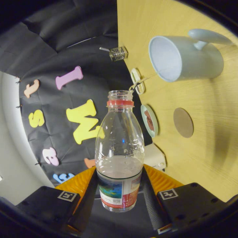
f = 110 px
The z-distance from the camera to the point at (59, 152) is 94.2 cm.
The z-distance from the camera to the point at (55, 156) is 95.9 cm.
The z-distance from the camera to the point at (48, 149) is 96.7 cm.
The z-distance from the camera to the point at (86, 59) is 81.9 cm.
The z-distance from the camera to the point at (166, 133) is 49.4 cm.
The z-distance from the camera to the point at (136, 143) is 10.8 cm.
